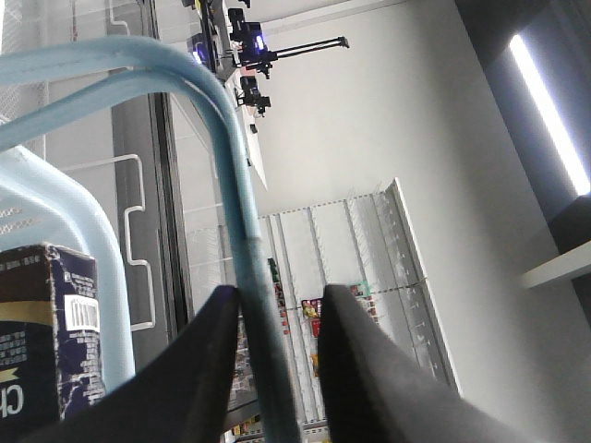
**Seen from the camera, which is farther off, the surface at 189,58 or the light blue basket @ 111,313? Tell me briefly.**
The light blue basket @ 111,313 is further away.

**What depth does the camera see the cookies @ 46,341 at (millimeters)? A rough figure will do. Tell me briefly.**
Looks like 188 millimeters.

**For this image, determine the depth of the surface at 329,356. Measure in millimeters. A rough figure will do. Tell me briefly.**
Somewhere near 108 millimeters.

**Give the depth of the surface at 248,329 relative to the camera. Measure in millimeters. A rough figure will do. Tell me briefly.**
110 millimeters, roughly.

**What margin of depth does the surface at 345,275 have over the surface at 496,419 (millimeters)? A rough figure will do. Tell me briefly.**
Around 4022 millimeters deeper.

